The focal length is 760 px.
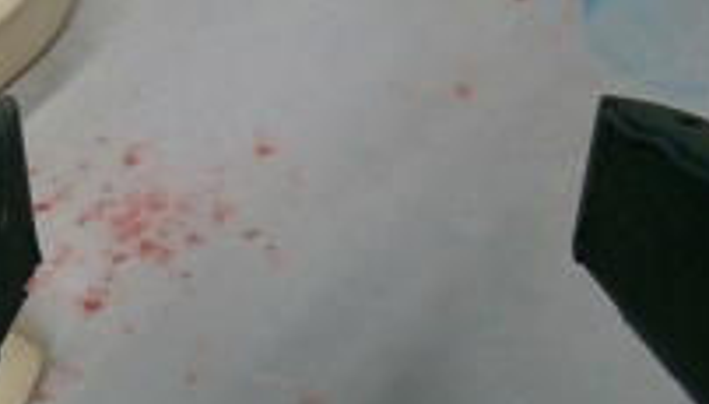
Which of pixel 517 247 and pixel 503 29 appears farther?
pixel 503 29

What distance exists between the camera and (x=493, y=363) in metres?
0.142

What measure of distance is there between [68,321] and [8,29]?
3.02 inches

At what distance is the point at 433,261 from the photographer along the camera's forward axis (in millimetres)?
153

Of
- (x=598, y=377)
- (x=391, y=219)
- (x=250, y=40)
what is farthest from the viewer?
(x=250, y=40)

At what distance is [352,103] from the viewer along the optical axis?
174 mm

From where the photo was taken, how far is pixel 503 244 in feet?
0.503

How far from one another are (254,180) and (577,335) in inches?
2.88

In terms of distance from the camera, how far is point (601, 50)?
17.1cm

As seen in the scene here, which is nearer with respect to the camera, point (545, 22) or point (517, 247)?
point (517, 247)

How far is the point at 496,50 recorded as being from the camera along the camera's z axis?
0.175 metres

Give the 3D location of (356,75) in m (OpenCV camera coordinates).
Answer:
(0.000, -0.029, 0.178)

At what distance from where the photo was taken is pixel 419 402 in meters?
0.141

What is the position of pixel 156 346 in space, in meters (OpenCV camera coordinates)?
(-0.041, 0.030, 0.153)

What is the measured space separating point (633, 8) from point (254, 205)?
0.094 meters

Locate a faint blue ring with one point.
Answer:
[700, 5]

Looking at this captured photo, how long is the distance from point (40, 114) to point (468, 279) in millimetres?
115

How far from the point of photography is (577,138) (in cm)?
16.2
